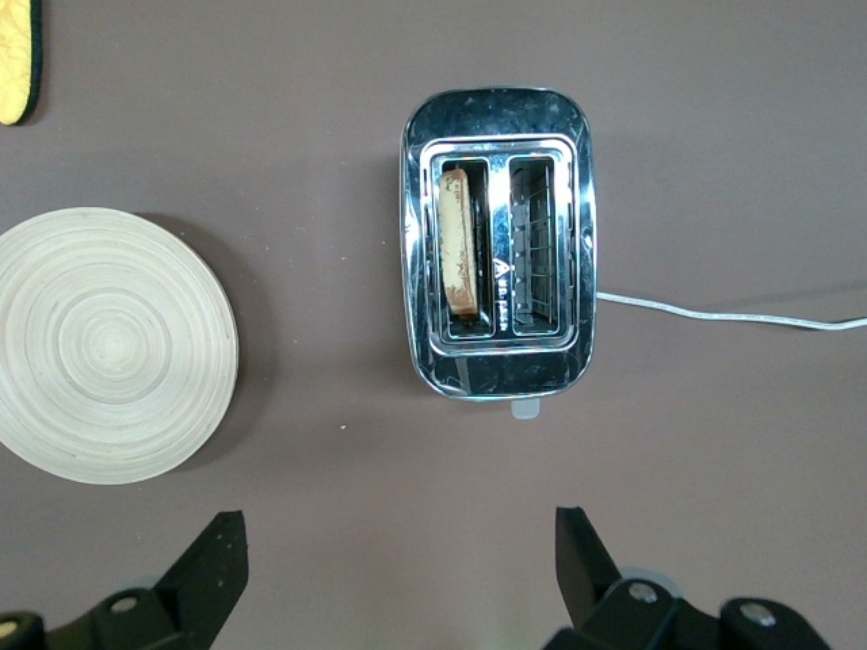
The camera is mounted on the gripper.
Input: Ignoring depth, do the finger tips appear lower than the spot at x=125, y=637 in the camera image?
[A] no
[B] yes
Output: A
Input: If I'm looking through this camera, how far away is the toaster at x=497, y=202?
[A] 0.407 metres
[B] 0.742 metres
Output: A
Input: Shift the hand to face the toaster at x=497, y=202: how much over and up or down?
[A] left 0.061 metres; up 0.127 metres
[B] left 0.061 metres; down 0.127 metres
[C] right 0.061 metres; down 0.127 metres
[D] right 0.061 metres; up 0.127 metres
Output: D
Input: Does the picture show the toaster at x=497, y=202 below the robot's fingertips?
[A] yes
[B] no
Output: B
